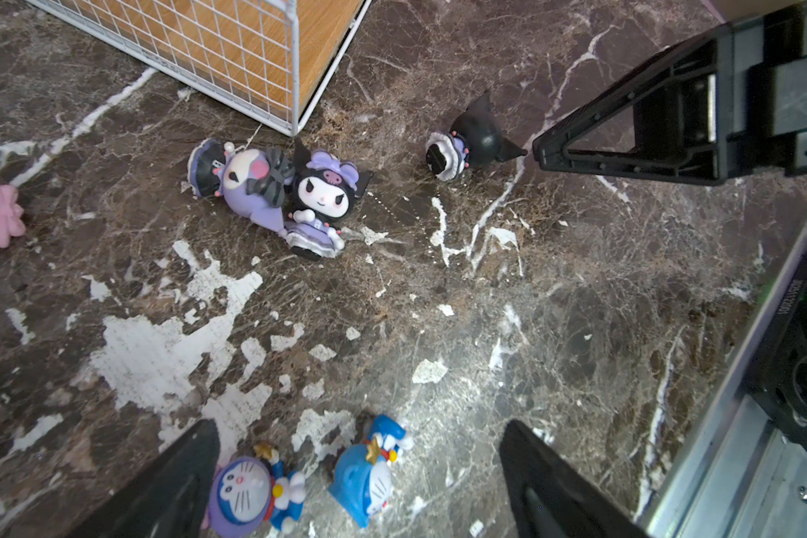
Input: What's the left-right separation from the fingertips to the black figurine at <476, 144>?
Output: right by 8.0 cm
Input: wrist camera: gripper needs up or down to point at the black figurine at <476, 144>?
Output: up
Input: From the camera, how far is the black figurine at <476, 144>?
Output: 20.8 cm
